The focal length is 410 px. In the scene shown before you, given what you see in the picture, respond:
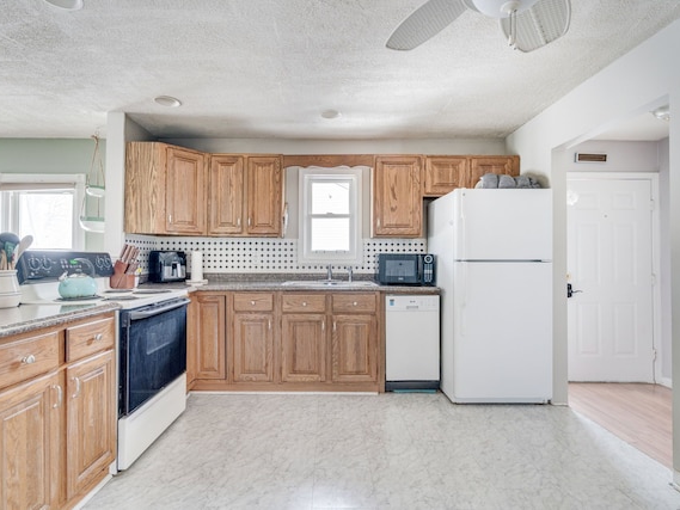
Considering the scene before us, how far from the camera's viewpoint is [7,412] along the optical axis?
4.66ft

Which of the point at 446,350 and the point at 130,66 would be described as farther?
the point at 446,350

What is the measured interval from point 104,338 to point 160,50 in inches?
65.0

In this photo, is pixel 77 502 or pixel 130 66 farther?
pixel 130 66

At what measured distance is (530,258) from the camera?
3259 millimetres

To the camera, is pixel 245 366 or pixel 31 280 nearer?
pixel 31 280

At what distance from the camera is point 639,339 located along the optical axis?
402 cm

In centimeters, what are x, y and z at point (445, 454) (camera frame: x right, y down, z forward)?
(63, 119, 248)

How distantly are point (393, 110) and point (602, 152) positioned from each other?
2.23 meters

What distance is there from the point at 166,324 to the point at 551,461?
251 centimetres

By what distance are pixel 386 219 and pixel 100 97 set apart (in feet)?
8.40

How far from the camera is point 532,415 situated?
3118mm

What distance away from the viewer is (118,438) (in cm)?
220

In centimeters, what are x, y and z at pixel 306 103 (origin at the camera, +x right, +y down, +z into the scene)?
(-26, -119, 324)

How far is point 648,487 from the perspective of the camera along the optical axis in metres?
2.13

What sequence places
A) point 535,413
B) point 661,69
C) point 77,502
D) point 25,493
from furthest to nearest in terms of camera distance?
1. point 535,413
2. point 661,69
3. point 77,502
4. point 25,493

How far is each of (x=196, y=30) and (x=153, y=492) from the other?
7.82ft

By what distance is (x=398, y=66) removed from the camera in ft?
8.55

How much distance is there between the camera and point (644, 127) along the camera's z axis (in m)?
3.66

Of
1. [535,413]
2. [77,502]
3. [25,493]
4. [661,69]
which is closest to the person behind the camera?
[25,493]

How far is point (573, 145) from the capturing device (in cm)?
324

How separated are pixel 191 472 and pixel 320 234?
97.9 inches

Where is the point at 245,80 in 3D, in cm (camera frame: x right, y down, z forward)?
(-65, -119, 282)
